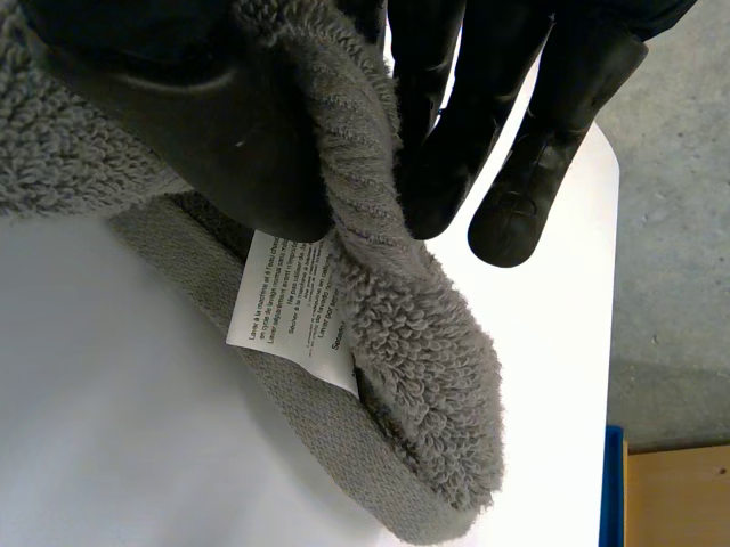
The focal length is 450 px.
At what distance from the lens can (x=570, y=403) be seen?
0.931 ft

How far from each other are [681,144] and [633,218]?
0.12 m

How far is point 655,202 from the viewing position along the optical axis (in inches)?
24.14

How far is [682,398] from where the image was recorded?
788 mm

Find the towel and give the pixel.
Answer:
[422, 341]

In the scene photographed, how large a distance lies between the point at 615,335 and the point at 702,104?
0.40m

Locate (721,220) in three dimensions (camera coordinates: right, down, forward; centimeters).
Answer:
(47.9, -6.5, 59.1)

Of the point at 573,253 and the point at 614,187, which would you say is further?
the point at 614,187

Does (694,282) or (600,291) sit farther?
(694,282)

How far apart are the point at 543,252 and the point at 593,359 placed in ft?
0.28

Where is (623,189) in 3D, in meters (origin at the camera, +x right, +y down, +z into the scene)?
(0.364, -0.111, 0.619)

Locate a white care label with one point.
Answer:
(290,302)

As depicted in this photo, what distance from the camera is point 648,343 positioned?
0.75m

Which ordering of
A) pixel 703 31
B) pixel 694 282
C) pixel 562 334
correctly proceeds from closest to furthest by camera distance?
pixel 562 334, pixel 703 31, pixel 694 282

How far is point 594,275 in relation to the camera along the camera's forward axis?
382 mm

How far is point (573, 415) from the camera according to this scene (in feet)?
0.92

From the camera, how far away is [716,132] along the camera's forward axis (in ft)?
1.76

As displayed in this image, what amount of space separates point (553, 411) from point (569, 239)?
6.79 inches

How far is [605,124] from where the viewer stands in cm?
58.3
